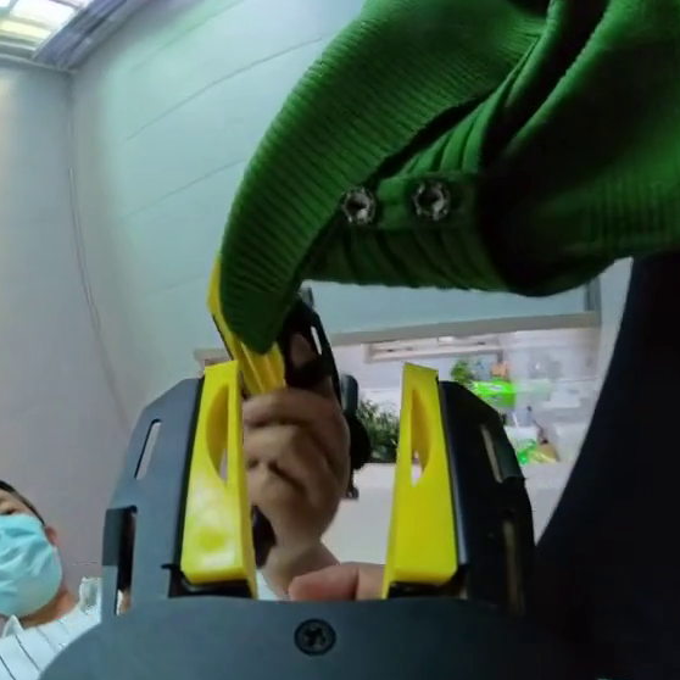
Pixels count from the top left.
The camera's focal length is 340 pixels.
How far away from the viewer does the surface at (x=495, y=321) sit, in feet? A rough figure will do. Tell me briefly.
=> Somewhere near 5 feet.
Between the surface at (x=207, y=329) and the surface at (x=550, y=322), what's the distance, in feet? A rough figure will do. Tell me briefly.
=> approx 7 feet
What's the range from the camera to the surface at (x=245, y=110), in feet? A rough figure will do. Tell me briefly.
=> The surface at (x=245, y=110) sits about 6 feet away.
